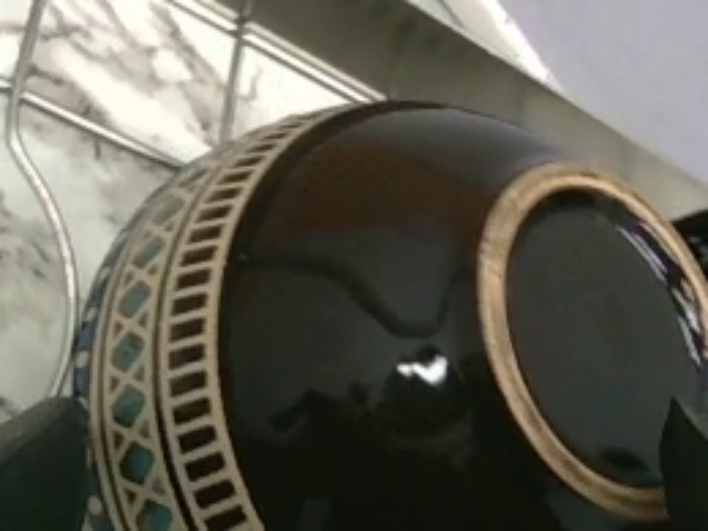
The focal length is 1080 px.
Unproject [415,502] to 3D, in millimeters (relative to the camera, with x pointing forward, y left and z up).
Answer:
(135, -8, -30)

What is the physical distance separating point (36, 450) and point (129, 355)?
0.084 feet

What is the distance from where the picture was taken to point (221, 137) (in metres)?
0.265

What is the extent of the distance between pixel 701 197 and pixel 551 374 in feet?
0.407

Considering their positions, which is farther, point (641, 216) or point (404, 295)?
point (641, 216)

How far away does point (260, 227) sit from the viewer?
150mm

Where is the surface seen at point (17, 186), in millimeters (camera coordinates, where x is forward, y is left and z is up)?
(227, 69, 16)

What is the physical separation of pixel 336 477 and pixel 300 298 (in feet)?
0.079

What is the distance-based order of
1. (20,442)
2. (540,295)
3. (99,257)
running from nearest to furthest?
(20,442), (540,295), (99,257)

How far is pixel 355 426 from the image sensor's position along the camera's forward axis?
13.6 cm

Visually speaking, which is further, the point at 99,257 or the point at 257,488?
the point at 99,257

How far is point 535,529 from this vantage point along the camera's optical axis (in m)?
0.137

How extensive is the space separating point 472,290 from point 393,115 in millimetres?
39

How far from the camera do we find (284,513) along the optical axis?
0.137m

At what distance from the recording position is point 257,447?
138 mm

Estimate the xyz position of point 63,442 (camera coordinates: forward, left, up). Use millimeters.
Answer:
(139, 37, -23)

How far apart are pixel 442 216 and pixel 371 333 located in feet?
0.065

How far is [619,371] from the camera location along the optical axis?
14.9cm

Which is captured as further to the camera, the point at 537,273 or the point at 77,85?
the point at 77,85

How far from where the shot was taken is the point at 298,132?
0.164 meters

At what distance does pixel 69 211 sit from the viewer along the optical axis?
23.2cm

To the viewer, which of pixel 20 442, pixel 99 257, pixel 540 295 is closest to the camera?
pixel 20 442

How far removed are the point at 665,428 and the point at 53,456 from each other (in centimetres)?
8.1
